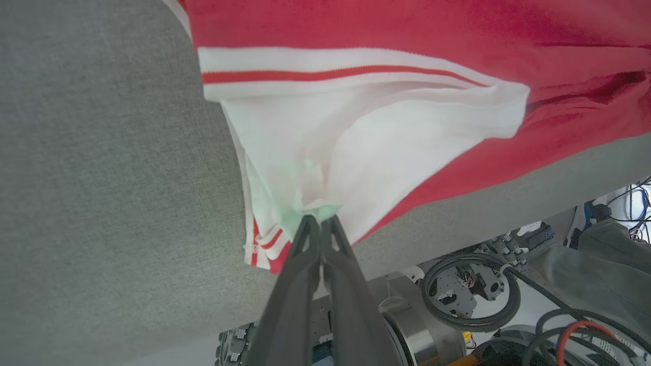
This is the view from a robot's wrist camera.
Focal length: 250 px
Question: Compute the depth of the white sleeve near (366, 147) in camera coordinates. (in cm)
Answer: About 15.3 cm from the camera.

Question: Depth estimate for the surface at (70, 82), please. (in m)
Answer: Depth: 0.115 m.

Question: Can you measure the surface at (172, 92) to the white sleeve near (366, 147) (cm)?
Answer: ~11.1 cm

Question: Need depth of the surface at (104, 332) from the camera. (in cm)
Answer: Depth: 16.3 cm.

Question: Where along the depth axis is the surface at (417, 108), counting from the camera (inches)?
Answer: Maybe 6.3 in.

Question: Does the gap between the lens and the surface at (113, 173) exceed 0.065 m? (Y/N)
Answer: Y.

